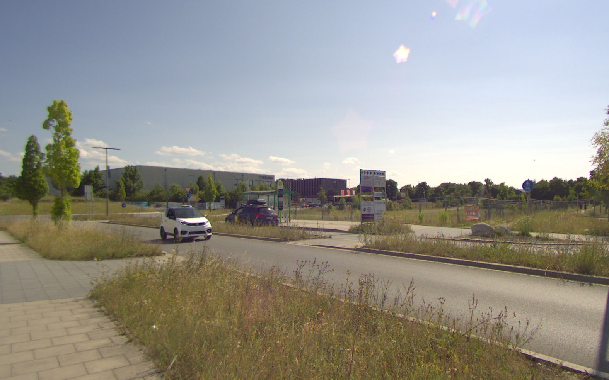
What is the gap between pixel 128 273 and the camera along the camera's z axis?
694cm

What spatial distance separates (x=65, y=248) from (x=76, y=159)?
8.25 meters

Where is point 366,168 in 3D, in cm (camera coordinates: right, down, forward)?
(367, -122, 2214)

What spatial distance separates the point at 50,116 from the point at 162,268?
14.0 metres

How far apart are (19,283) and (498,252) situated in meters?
10.3

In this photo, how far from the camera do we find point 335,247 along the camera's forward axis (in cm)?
1216

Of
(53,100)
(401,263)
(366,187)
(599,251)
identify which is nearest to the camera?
(599,251)

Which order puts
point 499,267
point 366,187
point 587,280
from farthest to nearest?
1. point 366,187
2. point 499,267
3. point 587,280

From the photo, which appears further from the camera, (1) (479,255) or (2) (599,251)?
(1) (479,255)

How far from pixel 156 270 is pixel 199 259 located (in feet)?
3.00

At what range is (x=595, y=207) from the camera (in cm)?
4531

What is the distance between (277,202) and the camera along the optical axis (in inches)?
1151

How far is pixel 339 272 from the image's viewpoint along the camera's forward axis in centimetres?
849

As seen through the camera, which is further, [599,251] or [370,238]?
[370,238]

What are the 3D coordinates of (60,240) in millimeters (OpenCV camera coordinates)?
(-7989, 1607, 12827)

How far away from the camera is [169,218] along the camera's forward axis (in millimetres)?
17280

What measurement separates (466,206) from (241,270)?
866 inches

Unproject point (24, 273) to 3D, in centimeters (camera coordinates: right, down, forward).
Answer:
(-601, 173, 841)

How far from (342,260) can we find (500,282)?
3.86m

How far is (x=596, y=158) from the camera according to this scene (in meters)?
19.7

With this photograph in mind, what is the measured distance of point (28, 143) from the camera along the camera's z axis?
26267mm

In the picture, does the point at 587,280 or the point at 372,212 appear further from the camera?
the point at 372,212

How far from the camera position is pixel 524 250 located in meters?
9.15
